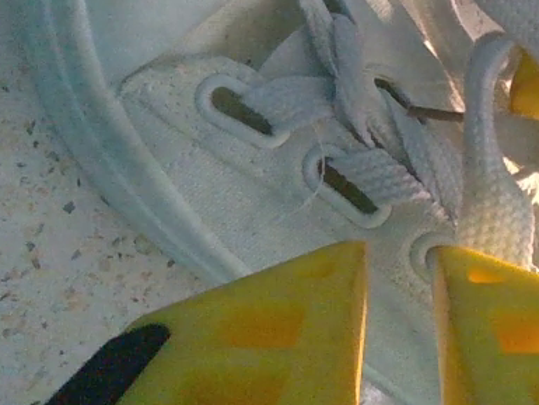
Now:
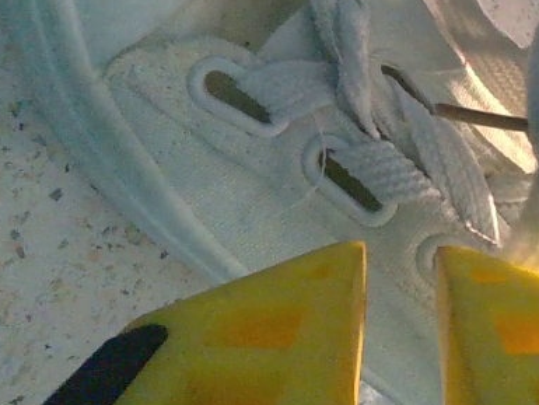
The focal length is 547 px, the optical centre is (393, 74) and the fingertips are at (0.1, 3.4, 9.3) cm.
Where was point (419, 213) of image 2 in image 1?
[411, 214]
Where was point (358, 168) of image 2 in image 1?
[355, 174]
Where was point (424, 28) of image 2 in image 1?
[413, 43]
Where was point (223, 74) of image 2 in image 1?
[228, 91]
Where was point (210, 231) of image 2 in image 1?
[217, 237]
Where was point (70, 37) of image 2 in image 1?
[86, 58]
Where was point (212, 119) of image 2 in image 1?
[218, 132]
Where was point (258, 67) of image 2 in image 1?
[261, 84]
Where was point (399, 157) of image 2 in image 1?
[392, 163]
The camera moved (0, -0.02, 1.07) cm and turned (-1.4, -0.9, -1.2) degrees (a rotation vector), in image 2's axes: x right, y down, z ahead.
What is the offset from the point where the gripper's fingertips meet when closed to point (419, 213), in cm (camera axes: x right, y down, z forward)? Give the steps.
Same point in image 1: (411, 214)
Lens distortion: small
Without the rotation = (411, 214) rotated by (1.4, 0.9, 1.2) degrees = (417, 200)
Shift in y = 200 - 213 = -13 px
Pixels from centre = 200 - 74 = 126 px
Depth = (focal length × move down - pixels from centre × move ahead) / shift = (547 × (-0.02) - 126 × 1.07) / (-13) = (-10.94 - 134.82) / (-13) = -145.76 / (-13) = 11.2 cm
Right of the camera = (x - centre x) × depth / focal length = (419 - 393) × 11.2 / 547 = 0.5 cm
Down from the camera = (y - centre y) × depth / focal length = (213 - 74) × 11.2 / 547 = 2.8 cm
From the fingertips = (right, down, depth) - fingertips = (0.5, 2.8, 11.2) - (0.1, 3.4, 9.3) = (0.4, -0.6, 1.9) cm
Between the fingers? no
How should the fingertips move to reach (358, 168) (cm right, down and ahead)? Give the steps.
Same point in image 1: (355, 174)
Lens distortion: small
Without the rotation = (355, 174) rotated by (1.4, 0.9, 1.2) degrees = (362, 159)
Shift in y = 159 - 168 = -9 px, too small to triangulate
Depth by eye ≈ 11.8 cm
Right of the camera = (x - centre x) × depth / focal length = (358 - 393) × 11.8 / 547 = -0.8 cm
Down from the camera = (y - centre y) × depth / focal length = (168 - 74) × 11.8 / 547 = 2.0 cm
From the fingertips = (right, down, depth) - fingertips = (-0.8, 2.0, 11.8) - (0.1, 3.4, 9.3) = (-0.9, -1.4, 2.5) cm
Between the fingers? no
